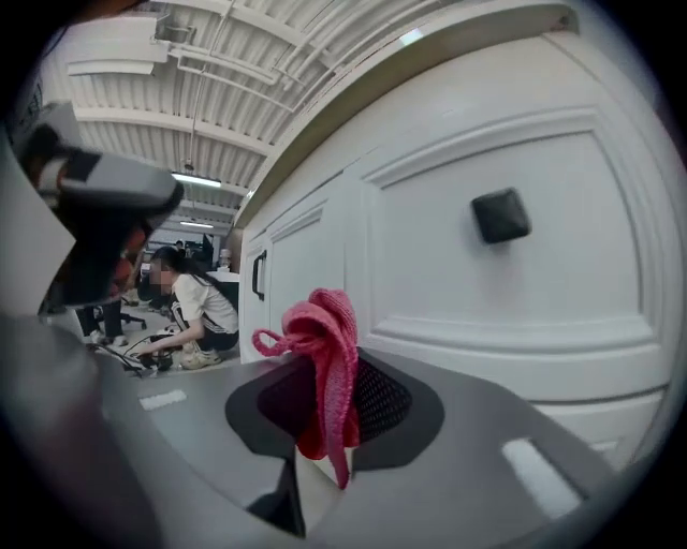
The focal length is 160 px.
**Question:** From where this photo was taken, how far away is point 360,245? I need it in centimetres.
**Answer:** around 16.5 centimetres

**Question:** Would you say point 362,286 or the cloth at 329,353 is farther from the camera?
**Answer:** point 362,286

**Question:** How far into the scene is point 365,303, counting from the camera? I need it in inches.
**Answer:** around 6.1 inches

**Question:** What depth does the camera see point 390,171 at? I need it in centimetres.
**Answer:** around 14.1 centimetres

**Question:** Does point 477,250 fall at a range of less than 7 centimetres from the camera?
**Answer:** nope

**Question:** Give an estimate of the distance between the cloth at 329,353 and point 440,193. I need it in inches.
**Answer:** around 5.7 inches

